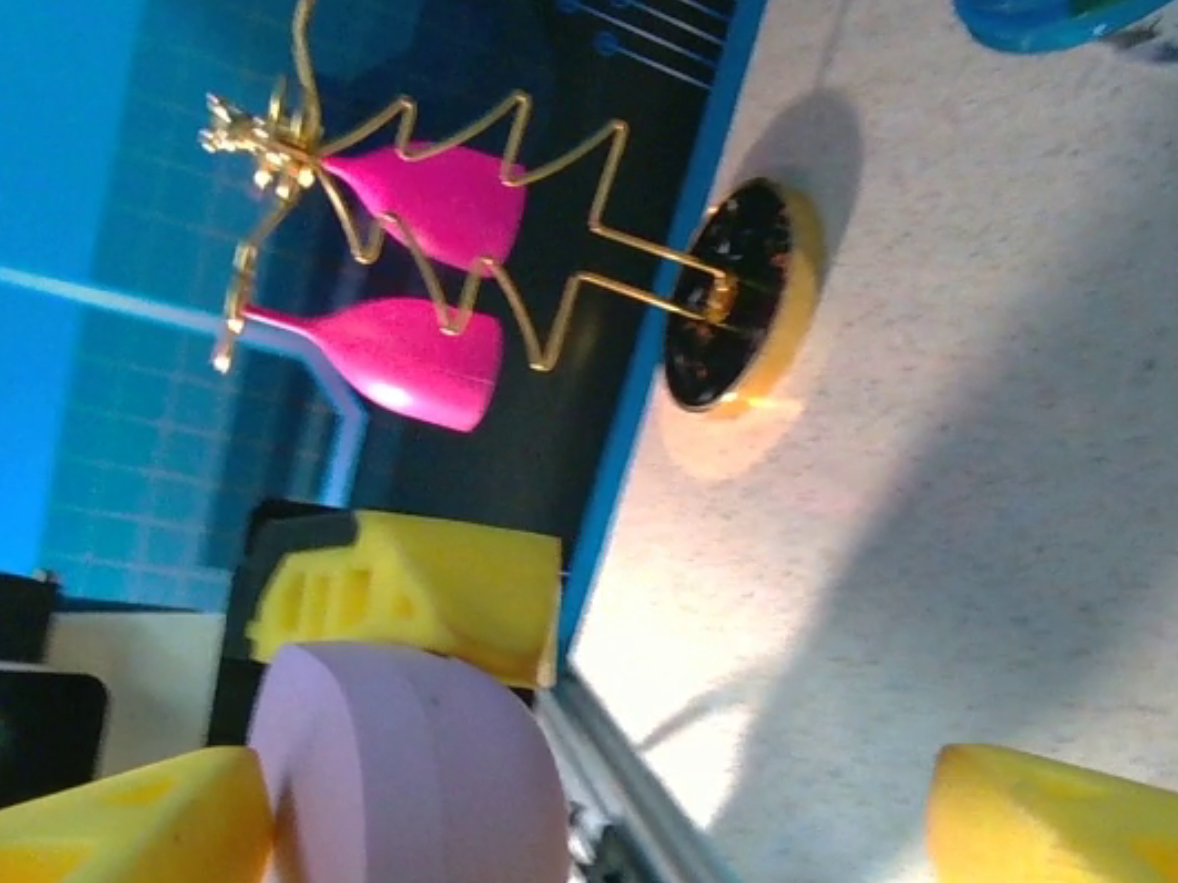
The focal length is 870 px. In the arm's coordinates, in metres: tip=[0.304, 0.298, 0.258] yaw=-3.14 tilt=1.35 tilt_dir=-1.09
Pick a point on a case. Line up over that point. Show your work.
Case: at (415, 815)
Spot straight below the gripper: (597, 790)
Gap right in the picture ≈ 0.002 m
Gap up in the picture ≈ -0.005 m
Picture right, in the arm's axes = (cos(yaw), sin(yaw)) = (cos(-3.14), sin(-3.14)) = (-1.000, -0.002)
Picture up, in the arm's axes = (-sin(yaw), cos(yaw)) = (0.002, -1.000)
Move = gap right × picture right + gap up × picture up = 0.002 × (-1.000, -0.002) + (-0.005) × (0.002, -1.000) = (-0.002, 0.005) m
New position = tip + move = (0.304, 0.298) + (-0.002, 0.005) = (0.302, 0.303) m
Distance to move = √((-0.002)² + 0.005²) = 0.005 m
Already lined up (within 0.02 m)? 0.005 < 0.02, so yes
